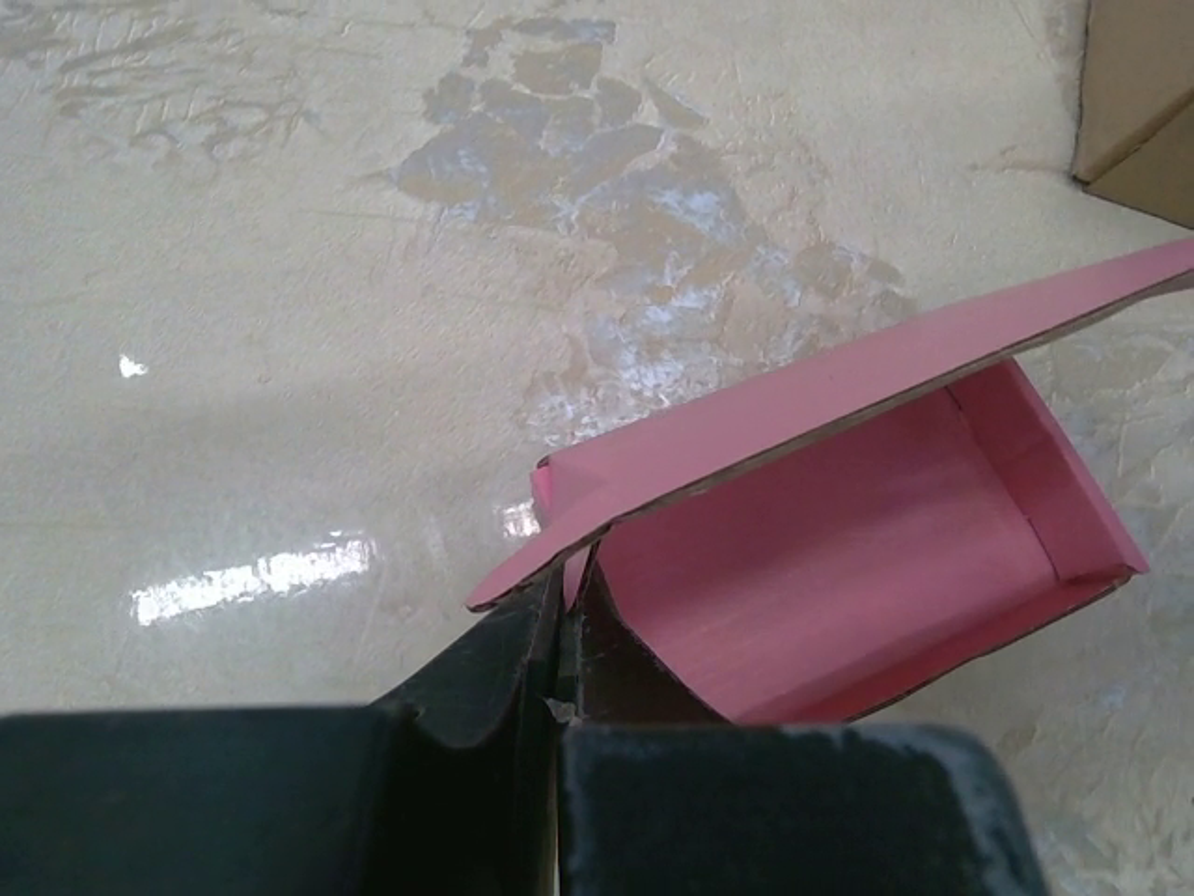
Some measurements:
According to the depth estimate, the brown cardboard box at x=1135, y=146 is 21.5 centimeters from the camera.
